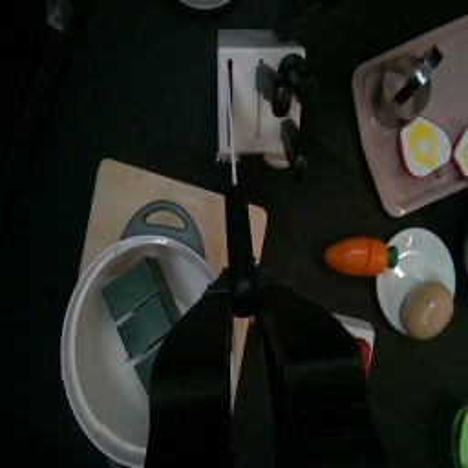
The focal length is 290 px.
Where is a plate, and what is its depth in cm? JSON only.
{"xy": [423, 256], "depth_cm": 34.1}
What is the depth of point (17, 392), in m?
0.349
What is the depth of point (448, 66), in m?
0.339
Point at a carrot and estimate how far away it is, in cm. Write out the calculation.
Position in the image: (353, 256)
Opposite edges: (324, 256), (397, 256)
Span in pixels = 397 − 324 = 73 px
Real span ≈ 8.1 cm
Depth = focal length × real span ÷ span in pixels = 290 × 8.1 ÷ 73 = 32.2 cm
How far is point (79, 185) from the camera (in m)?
0.344
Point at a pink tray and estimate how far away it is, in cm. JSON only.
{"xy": [401, 194], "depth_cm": 34.3}
